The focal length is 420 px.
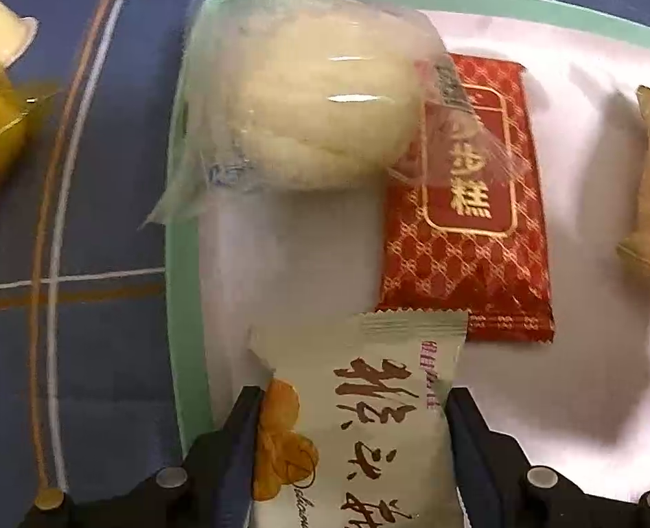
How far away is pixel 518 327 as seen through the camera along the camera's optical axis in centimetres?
12.3

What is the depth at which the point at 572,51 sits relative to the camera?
16.3 cm

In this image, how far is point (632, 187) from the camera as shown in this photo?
0.15m

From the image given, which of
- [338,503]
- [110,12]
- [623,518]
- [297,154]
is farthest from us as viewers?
[110,12]

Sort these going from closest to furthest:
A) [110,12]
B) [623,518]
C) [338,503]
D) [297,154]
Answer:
1. [623,518]
2. [338,503]
3. [297,154]
4. [110,12]

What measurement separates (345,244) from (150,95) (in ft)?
0.34

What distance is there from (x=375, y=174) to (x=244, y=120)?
0.141 feet

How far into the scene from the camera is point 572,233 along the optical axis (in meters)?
0.14

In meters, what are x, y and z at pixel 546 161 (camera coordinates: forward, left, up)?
(0.147, -0.087, 0.042)

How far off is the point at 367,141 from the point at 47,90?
160mm

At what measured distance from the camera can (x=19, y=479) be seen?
116 millimetres

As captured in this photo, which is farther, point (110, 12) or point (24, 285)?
point (110, 12)

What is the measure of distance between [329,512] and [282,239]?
0.08 m

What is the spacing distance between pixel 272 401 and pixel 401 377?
3.4 centimetres

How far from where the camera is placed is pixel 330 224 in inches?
5.42

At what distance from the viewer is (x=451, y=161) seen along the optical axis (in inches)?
4.98

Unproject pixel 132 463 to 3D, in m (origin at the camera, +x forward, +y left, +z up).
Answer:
(0.120, 0.066, -0.066)

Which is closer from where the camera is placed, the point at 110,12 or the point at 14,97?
the point at 14,97

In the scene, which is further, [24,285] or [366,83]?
[24,285]

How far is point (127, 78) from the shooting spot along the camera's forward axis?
0.519 ft

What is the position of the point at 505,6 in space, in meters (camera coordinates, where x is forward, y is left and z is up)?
(0.143, -0.074, 0.112)

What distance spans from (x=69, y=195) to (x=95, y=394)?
0.08 meters

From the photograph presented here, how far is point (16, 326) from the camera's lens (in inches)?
5.16
